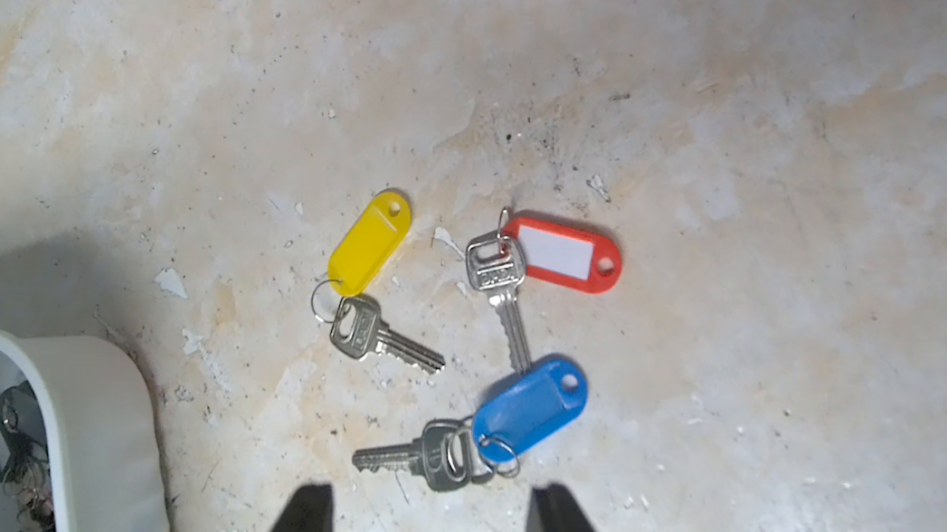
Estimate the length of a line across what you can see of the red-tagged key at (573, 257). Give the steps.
Actual span ≈ 3.9 cm
Edge pixels: (519, 244), (621, 270)
Span in pixels = sqrt((621 - 519)^2 + (270 - 244)^2) = 105 px
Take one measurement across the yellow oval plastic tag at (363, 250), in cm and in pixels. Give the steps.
Actual span ≈ 4.9 cm
Edge pixels: (336, 288), (404, 196)
Span in pixels = sqrt((404 - 336)^2 + (288 - 196)^2) = 114 px
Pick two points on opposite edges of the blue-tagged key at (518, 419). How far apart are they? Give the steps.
Actual span ≈ 5.0 cm
Edge pixels: (478, 451), (581, 370)
Span in pixels = sqrt((581 - 478)^2 + (451 - 370)^2) = 131 px
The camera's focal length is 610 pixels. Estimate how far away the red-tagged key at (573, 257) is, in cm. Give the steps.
Depth = focal length * actual span / span in pixels = 610 * 3.9 / 105 = 22.7 cm
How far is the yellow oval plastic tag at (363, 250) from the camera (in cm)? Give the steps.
Depth = focal length * actual span / span in pixels = 610 * 4.9 / 114 = 26.2 cm
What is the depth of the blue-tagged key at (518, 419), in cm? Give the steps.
Depth = focal length * actual span / span in pixels = 610 * 5.0 / 131 = 23.3 cm
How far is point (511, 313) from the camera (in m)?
0.245
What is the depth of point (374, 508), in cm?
25.6
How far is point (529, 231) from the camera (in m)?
0.245
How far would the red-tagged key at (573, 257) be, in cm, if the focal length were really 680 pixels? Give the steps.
Depth = focal length * actual span / span in pixels = 680 * 3.9 / 105 = 25.3 cm
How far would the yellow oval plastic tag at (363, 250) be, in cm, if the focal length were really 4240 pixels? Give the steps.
Depth = focal length * actual span / span in pixels = 4240 * 4.9 / 114 = 182.2 cm
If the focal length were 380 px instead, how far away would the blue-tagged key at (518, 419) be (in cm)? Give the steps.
Depth = focal length * actual span / span in pixels = 380 * 5.0 / 131 = 14.5 cm
